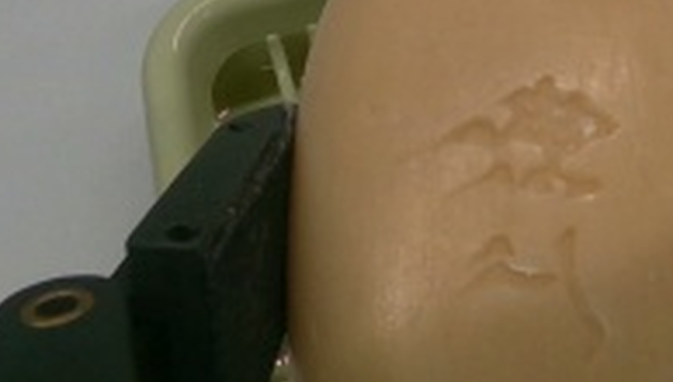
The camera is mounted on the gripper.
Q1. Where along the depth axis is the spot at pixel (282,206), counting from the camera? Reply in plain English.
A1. Roughly 0.088 metres from the viewpoint.

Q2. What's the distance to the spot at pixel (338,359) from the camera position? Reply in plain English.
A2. Close to 0.078 metres.

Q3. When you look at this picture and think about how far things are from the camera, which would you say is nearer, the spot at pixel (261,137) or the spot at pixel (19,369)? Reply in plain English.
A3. The spot at pixel (19,369), I think.

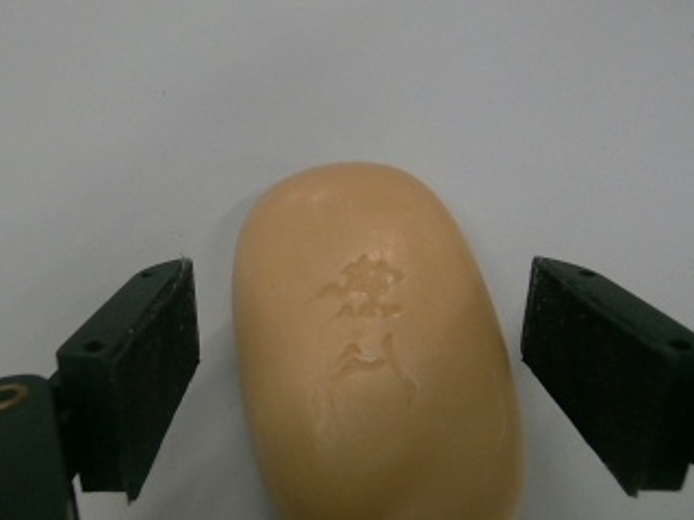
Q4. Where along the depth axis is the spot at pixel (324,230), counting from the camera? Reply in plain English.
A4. Roughly 0.107 metres from the viewpoint.

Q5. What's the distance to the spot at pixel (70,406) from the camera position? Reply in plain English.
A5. Close to 0.062 metres.

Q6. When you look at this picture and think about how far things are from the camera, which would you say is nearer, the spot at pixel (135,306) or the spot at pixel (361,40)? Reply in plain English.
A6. The spot at pixel (135,306), I think.

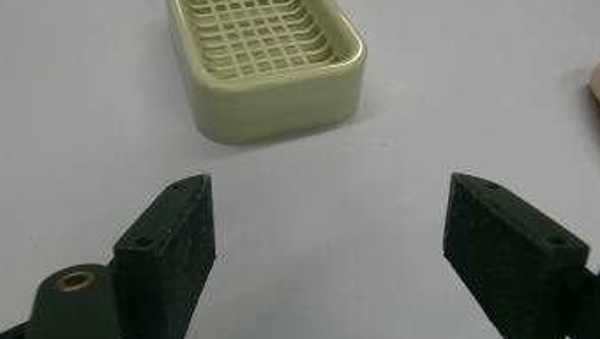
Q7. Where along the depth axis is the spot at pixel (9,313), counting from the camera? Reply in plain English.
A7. Roughly 0.131 metres from the viewpoint.

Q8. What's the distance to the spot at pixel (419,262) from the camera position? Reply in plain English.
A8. Close to 0.154 metres.

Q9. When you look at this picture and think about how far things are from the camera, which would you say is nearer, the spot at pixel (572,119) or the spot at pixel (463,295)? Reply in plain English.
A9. The spot at pixel (463,295), I think.

